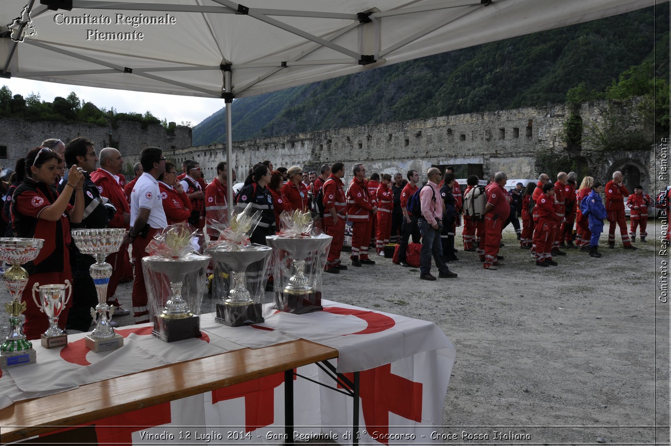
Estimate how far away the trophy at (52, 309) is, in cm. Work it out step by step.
Edge pixels: (52, 284), (59, 346)
True size ≈ 27.3 cm
Apparent size = √((59 - 52)² + (346 - 284)²) = 62 px
Focal length ≈ 470 px
Depth = focal length · true size / apparent size = 470 · 27.3 / 62 = 207.0 cm
